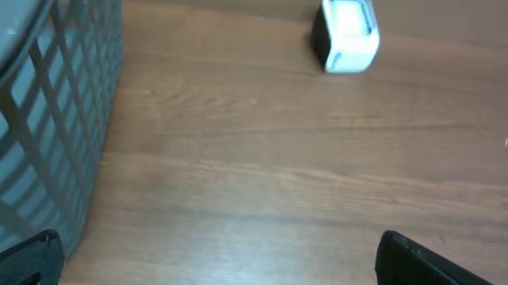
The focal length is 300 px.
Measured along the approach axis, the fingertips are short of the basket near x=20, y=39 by 0.05 metres.
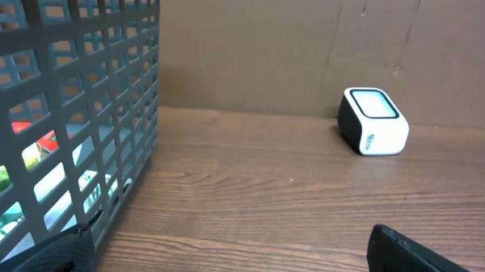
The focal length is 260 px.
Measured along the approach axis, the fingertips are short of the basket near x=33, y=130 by 0.05 metres.
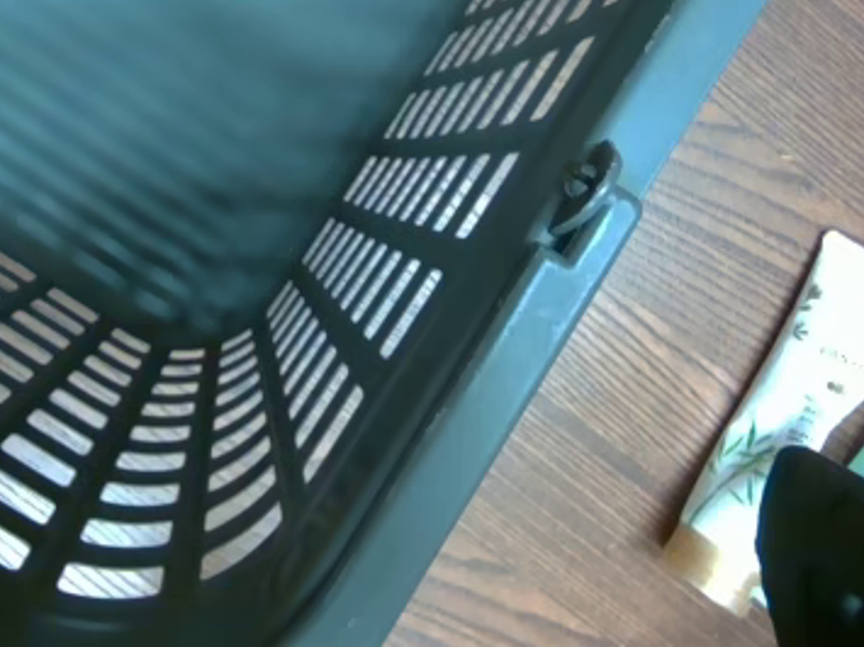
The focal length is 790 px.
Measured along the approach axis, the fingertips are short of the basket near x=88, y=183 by 0.30 metres.
